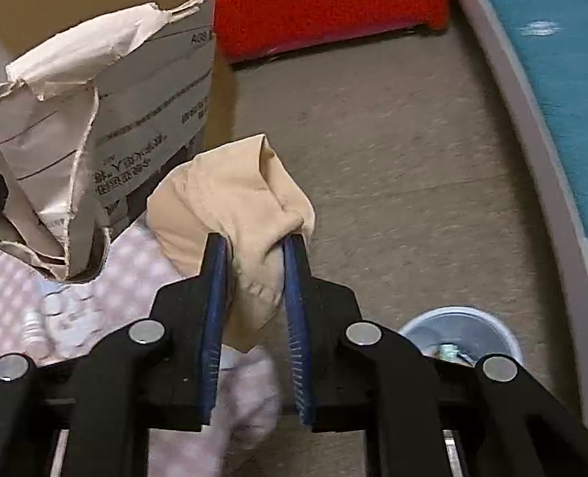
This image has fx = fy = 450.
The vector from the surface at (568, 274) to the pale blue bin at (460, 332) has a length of 0.237 m.
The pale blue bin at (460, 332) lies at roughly 0.817 m from the camera.
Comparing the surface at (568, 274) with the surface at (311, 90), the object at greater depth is the surface at (311, 90).
